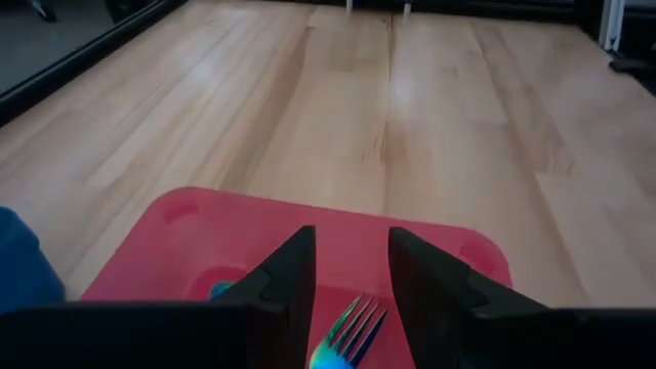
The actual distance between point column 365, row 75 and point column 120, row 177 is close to 31 cm.
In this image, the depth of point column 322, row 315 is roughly 21 cm.
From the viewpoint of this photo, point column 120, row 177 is 29 cm away.
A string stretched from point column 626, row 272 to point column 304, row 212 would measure 24 cm.
